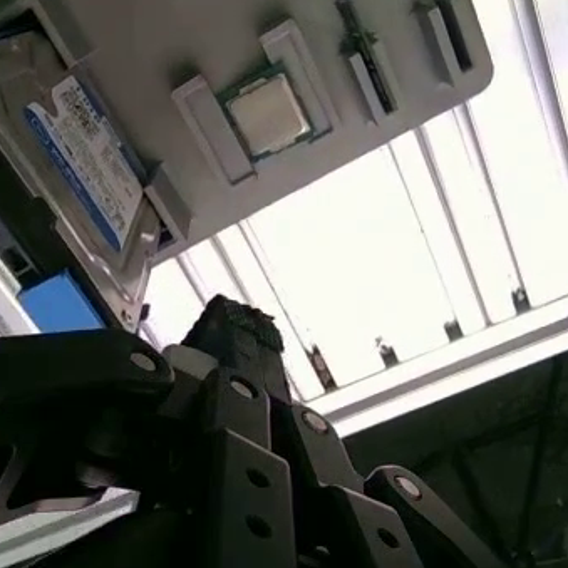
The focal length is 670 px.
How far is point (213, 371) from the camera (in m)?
0.126
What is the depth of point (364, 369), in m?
0.409
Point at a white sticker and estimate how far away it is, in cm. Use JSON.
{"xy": [79, 136], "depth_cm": 26.4}
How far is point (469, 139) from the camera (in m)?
0.337
